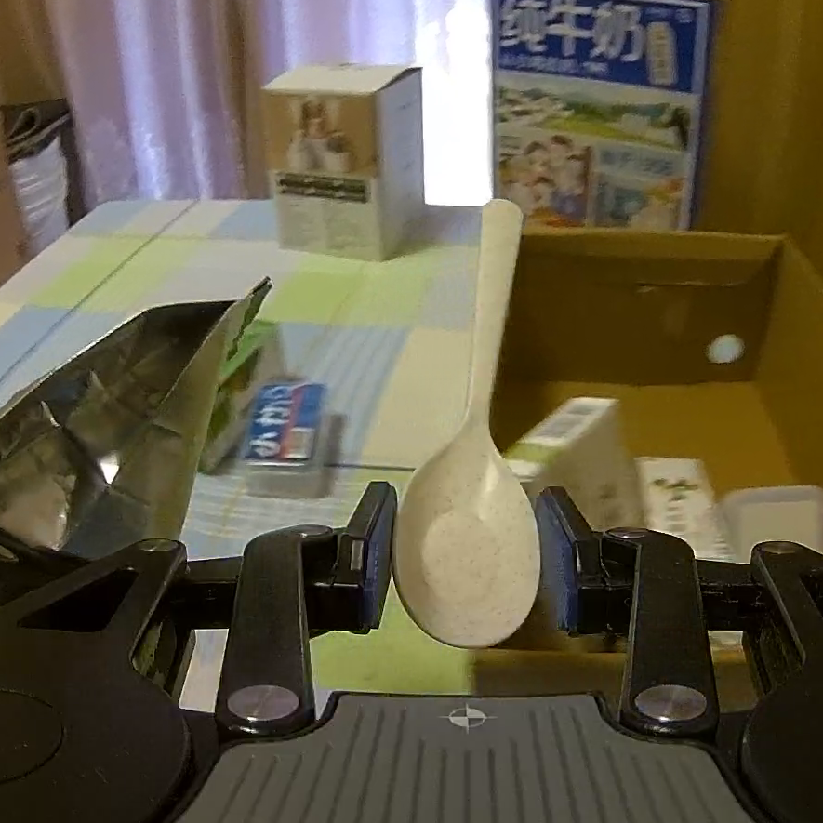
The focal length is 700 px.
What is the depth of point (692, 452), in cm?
47.1
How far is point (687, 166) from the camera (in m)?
0.636
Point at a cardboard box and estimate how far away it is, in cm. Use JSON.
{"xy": [340, 126], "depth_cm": 65.6}
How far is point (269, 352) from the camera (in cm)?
51.6
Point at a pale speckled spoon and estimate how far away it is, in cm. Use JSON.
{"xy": [465, 554], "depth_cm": 14.1}
